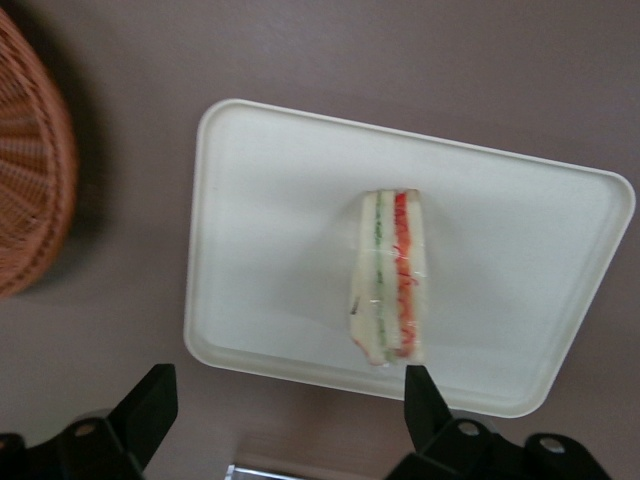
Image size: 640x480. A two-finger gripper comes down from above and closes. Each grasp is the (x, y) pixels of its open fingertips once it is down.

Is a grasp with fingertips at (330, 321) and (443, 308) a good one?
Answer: Yes

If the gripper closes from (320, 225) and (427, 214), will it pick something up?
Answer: No

